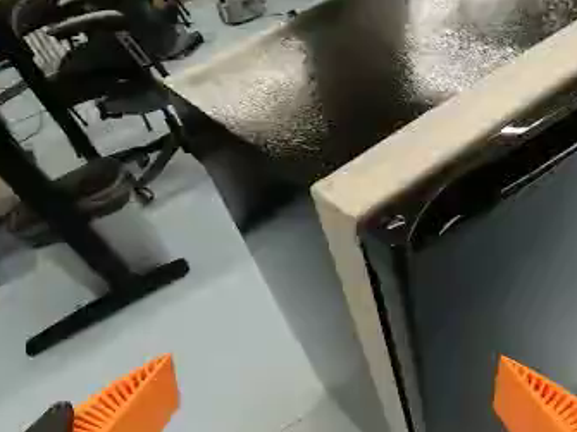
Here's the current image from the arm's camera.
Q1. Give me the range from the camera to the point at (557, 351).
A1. 49.0 centimeters

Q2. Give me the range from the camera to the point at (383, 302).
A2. 28.3 centimeters

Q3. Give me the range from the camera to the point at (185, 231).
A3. 167.9 centimeters

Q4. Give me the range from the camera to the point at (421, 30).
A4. 43.1 centimeters

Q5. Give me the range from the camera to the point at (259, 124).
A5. 37.6 centimeters

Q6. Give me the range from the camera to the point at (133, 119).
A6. 271.3 centimeters

